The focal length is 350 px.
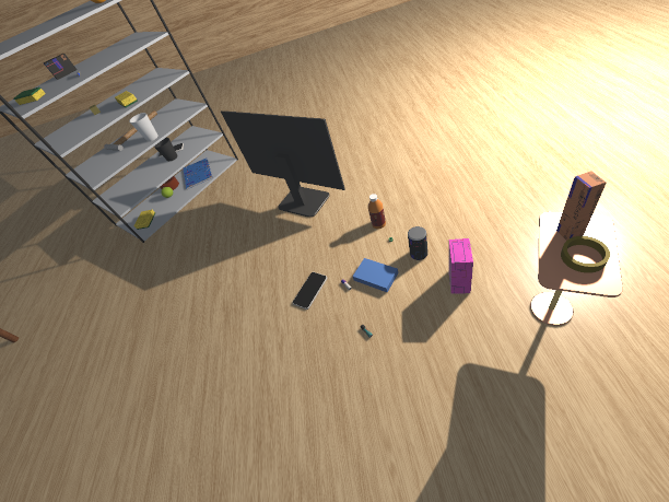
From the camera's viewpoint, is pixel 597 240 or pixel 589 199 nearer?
pixel 589 199

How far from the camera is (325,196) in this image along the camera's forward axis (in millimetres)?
1652

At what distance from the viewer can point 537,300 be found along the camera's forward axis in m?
1.088

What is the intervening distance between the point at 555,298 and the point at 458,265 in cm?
28.4

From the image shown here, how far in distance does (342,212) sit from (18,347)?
5.010 ft

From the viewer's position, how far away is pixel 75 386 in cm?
131.3

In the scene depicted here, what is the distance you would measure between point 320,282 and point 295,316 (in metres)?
0.160

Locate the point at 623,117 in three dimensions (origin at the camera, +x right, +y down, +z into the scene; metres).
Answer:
(1.263, -0.583, 1.519)

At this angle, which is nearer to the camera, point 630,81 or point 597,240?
point 597,240

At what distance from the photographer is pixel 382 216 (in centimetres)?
140.4

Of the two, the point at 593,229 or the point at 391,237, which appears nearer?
the point at 593,229

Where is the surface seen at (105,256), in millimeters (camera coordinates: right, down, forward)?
(-1167, 27, 1784)

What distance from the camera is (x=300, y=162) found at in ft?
4.788

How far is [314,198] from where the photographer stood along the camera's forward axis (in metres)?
1.661

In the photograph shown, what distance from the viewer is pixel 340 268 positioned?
53.80 inches

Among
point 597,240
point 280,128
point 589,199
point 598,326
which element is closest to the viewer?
point 589,199

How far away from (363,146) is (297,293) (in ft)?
3.084

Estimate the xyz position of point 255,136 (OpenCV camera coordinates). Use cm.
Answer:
(-33.5, -48.6, 147.5)

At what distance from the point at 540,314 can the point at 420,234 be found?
44.0cm

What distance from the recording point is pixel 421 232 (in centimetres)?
122.4

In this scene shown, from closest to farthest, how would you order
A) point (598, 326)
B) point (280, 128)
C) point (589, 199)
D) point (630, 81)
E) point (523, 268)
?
point (589, 199) → point (598, 326) → point (523, 268) → point (280, 128) → point (630, 81)

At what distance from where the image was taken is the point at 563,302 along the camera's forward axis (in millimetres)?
1064

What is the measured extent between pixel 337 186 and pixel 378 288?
0.475m
